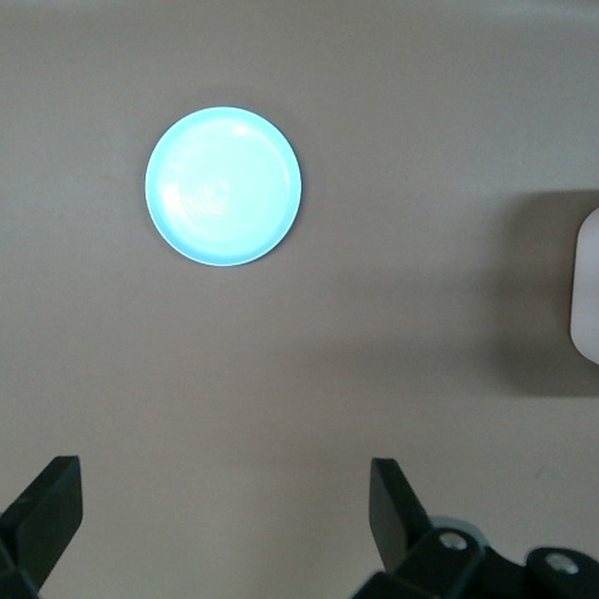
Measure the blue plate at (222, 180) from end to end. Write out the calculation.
True size ~ 18.4 cm
Edges: (223, 108), (223, 265)
Apparent size = 265 - 108 = 157 px
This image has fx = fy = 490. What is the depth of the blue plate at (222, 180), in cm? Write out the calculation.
Distance from the camera = focal length * true size / apparent size = 490 * 18.4 / 157 = 57.4 cm
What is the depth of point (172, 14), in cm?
57.4
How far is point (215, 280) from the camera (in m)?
0.61
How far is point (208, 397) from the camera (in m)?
0.64
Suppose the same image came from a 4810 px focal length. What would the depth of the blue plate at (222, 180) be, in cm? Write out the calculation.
Distance from the camera = focal length * true size / apparent size = 4810 * 18.4 / 157 = 563.7 cm
